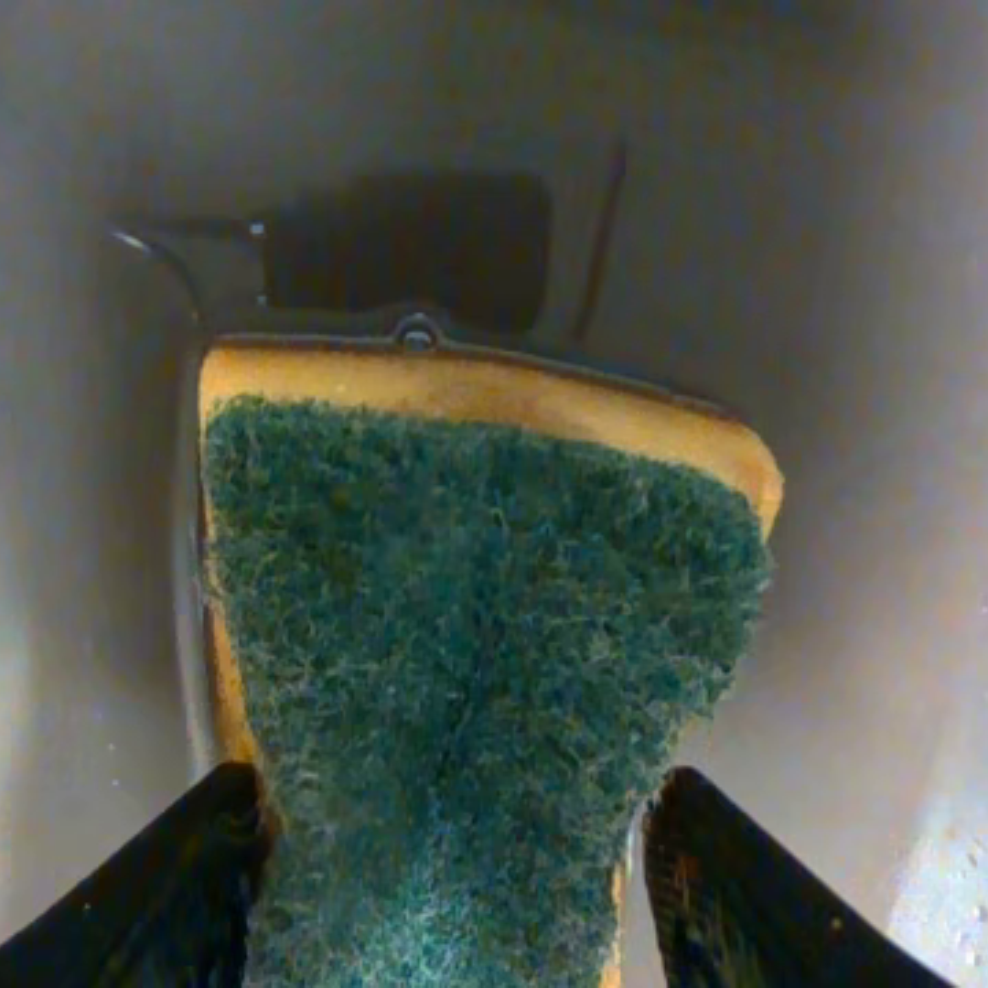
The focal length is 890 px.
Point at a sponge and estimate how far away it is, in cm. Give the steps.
Location: (489, 577)
Edge pixels: (218, 675), (731, 675)
Span in the image = 731 - 218 = 513 px
Real span ≈ 4.5 cm
Depth = focal length × real span / span in the image = 890 × 4.5 / 513 = 7.8 cm
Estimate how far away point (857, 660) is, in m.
0.110
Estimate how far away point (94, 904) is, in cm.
6.3
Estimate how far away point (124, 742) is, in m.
0.106
